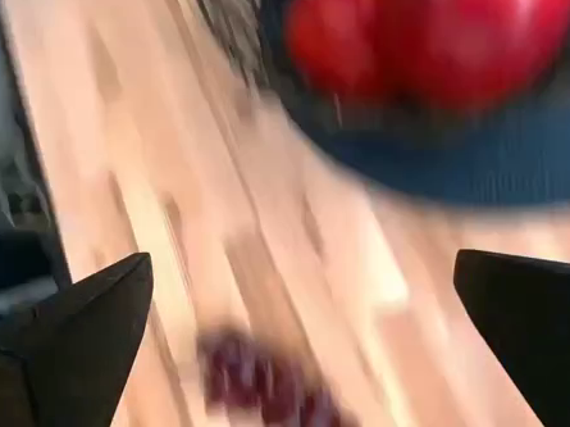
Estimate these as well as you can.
### Is moving up or moving down in the wrist cam view what aims the gripper at the grapes at (260, 376)? Use a full sentence.
In this camera frame, the fingers aim at the grapes at (260, 376) once they move down.

### how far r the fingers from the basket at (491, 172)
Measure in mm. Use a full sentence.
From the end effector fingertips to the basket at (491, 172) it is 230 millimeters.

### Work out how far the grapes at (260, 376) is from the camera's viewpoint. Measure in mm. Use a full sentence.
The distance between the lens and the grapes at (260, 376) is 327 millimeters.

### does the gripper need to shift left to line up with the grapes at (260, 376)
Answer yes or no.
yes

